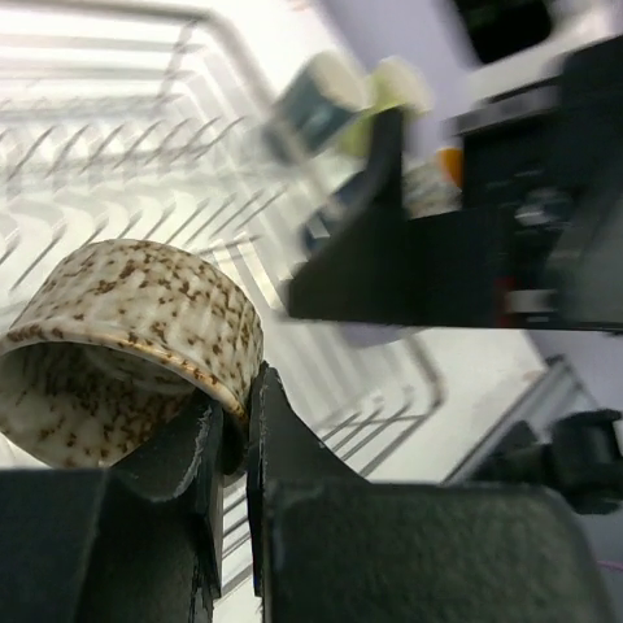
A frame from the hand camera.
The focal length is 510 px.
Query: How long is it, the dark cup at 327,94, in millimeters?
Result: It's 133 millimeters long.
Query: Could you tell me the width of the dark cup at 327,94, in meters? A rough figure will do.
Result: Approximately 0.07 meters.
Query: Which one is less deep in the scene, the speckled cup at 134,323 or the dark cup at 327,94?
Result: The speckled cup, it seems.
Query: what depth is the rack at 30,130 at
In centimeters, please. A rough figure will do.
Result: Its depth is about 44 centimeters.
